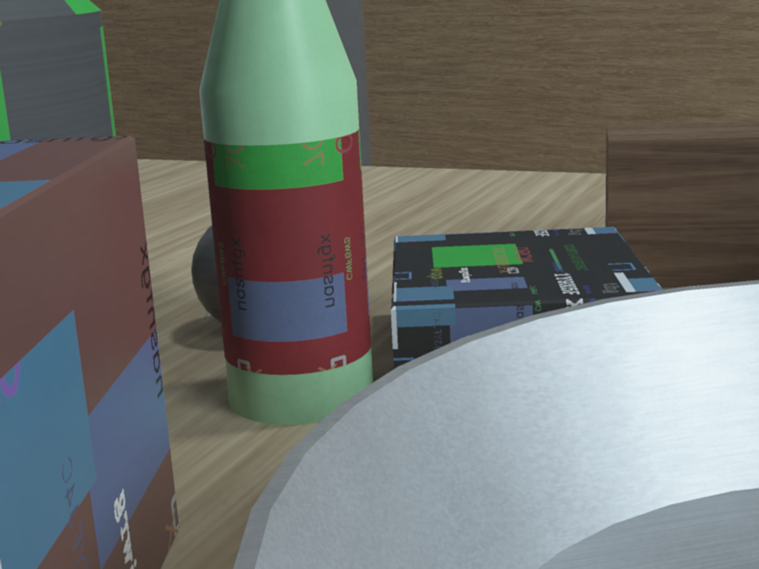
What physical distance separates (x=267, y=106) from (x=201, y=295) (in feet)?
0.359

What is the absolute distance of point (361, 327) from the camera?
312 millimetres

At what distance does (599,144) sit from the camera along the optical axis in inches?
146.52

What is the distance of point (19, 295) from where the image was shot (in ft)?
0.539

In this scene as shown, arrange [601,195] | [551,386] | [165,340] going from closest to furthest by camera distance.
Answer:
[551,386] → [165,340] → [601,195]

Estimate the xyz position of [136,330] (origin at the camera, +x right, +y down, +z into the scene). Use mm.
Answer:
(-50, 9, 223)

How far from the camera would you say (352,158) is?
29.9cm

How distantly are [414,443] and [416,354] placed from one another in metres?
0.103

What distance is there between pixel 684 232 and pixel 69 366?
279mm

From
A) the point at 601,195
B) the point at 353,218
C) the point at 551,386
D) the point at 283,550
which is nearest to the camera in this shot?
the point at 283,550

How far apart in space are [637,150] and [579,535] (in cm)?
20.4

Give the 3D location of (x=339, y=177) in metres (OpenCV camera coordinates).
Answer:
(-0.011, -0.029, 0.295)

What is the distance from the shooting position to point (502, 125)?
3940 mm

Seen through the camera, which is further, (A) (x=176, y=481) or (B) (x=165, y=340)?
(B) (x=165, y=340)

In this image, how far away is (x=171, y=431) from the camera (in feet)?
1.009

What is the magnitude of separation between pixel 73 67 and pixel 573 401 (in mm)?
139

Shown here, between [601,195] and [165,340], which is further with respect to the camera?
[601,195]

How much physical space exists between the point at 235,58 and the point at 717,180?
0.198m

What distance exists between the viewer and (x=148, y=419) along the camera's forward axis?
0.756 feet

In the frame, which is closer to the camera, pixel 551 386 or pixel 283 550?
pixel 283 550

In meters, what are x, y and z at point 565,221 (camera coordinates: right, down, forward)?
(0.089, -0.030, 0.523)

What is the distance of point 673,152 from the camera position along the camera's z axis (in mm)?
399

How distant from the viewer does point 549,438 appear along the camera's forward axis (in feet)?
0.776
